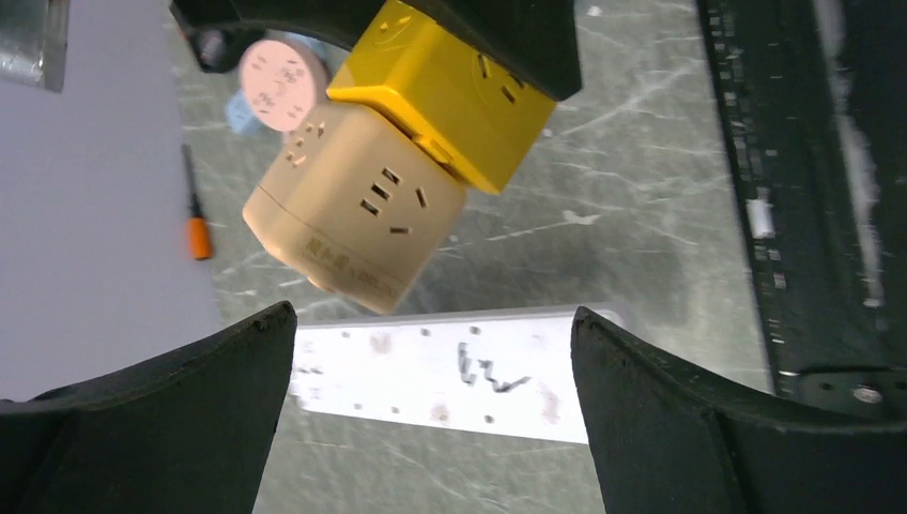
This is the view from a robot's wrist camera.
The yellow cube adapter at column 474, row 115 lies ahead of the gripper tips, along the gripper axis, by 5 centimetres.
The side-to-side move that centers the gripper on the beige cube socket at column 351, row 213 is 3 centimetres to the left.
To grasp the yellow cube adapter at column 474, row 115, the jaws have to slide right.
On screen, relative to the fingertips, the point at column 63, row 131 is higher.
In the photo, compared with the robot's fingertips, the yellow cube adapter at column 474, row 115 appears higher.
